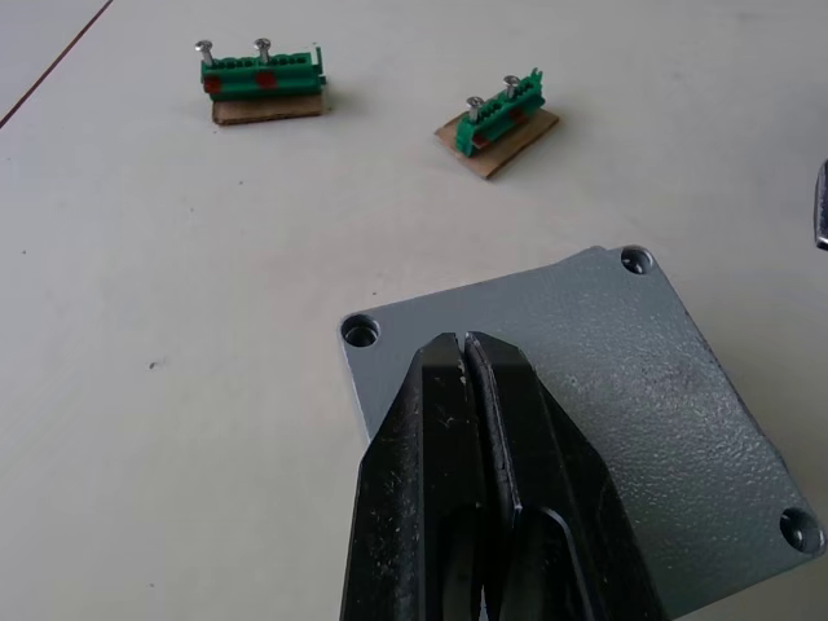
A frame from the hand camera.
- How far is the small screw at (202, 45) to the green connector at (501, 113) (centimeters)? Round it.
- ~12 cm
